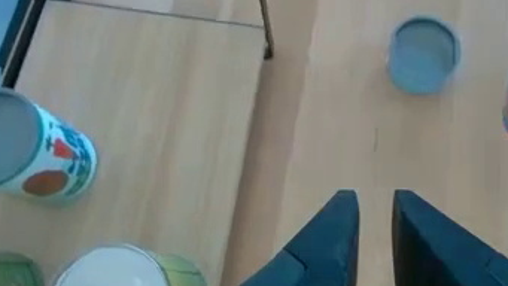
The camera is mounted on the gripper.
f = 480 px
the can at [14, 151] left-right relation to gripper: left
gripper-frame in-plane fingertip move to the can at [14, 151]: 207 mm left, 61 mm down
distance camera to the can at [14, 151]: 300 mm
